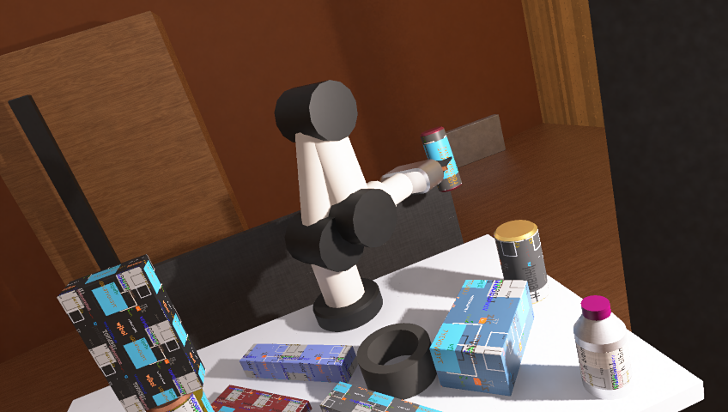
depth of the can at (522,257) relative to the spot at pixel (159,298), how much more
Report lengths in centimeters. Reply in plain English.
18.4 centimetres.
please estimate depth for the spot at pixel (345,204)
Report lengths in centimeters. Reply in plain English.
Maybe 78.2 centimetres.
I'd like the distance from the camera to the box at (300,362). Report lengths in centimeters. Reply in plain English.
The camera is 74.1 centimetres from the box at (300,362).
Give me the difference in range between the spot at pixel (219,179) and the spot at pixel (585,376), the first being farther. Report lengths in centimeters. Reply in plain English.
Roughly 172.1 centimetres.
How far is the spot at pixel (492,375) from me, looking through this camera? Report lengths in centimeters. Reply in plain English.
60.5 centimetres or so.
